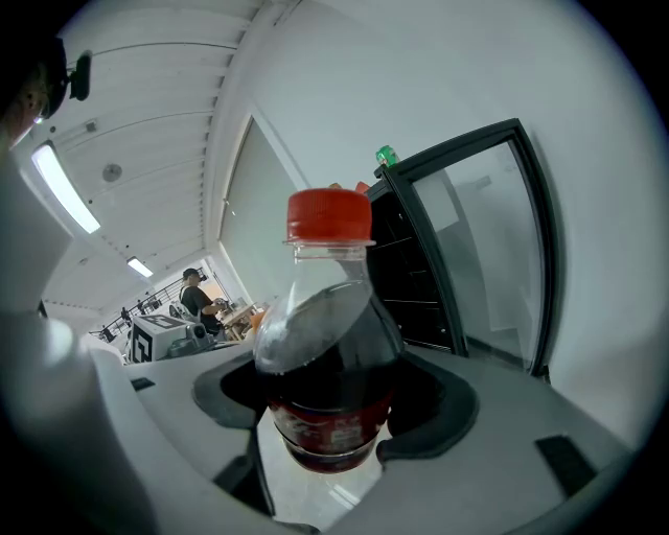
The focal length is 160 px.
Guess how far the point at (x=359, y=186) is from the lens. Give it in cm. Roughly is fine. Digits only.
56
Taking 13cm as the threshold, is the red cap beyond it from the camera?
no
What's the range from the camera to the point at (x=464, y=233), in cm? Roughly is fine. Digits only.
61
